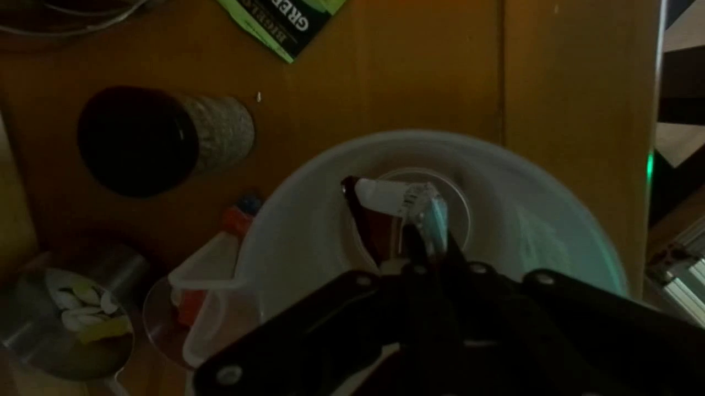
- Does a 2 cm opening suffice to grasp the dark-lidded jar located at (160, 136) across its width? (Y/N)
- N
- The dark-lidded jar located at (160, 136), length end to end? (in centimeters) Reply in plain English.
- Probably 8.4 cm.
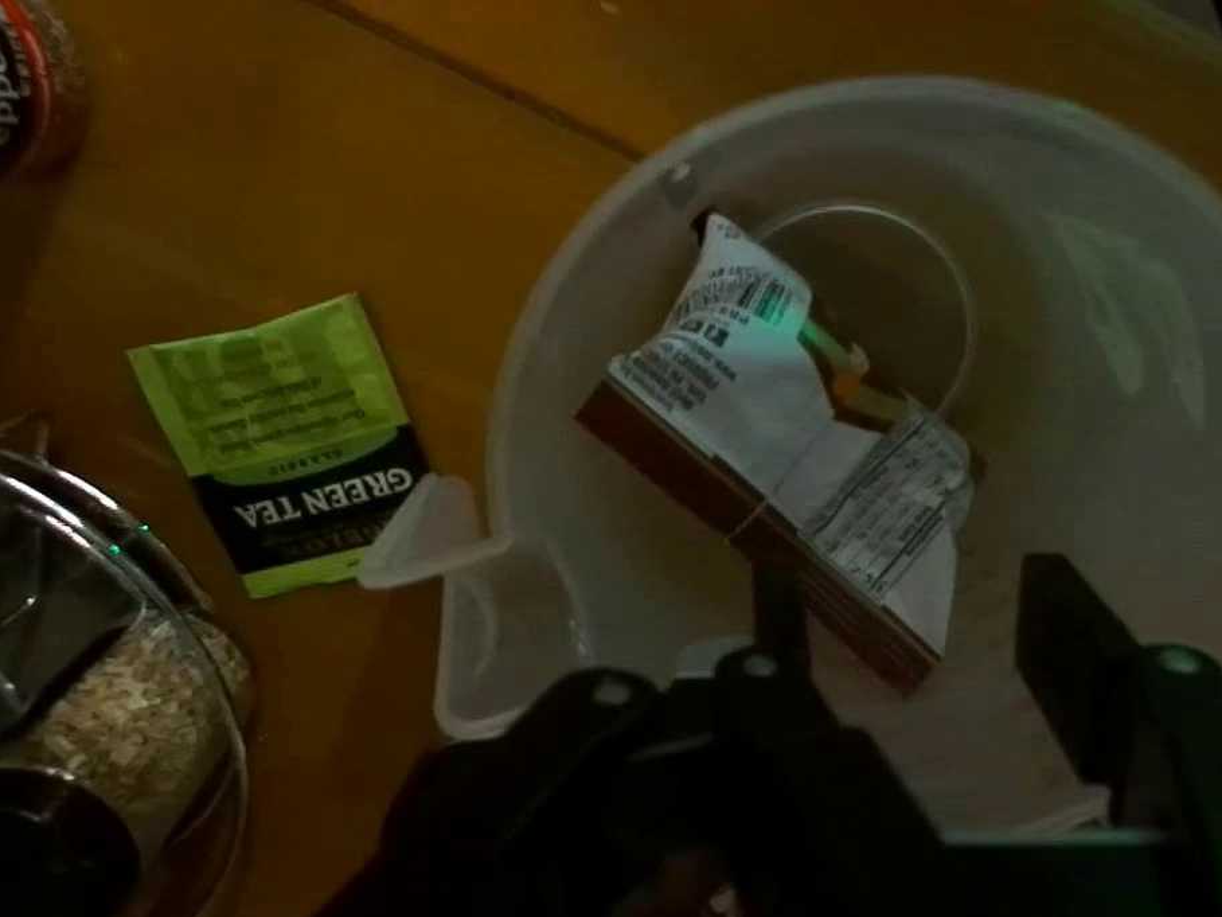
- Does a 3 cm opening suffice to grasp the green tea packet located at (273, 398) across its width? (Y/N)
- N
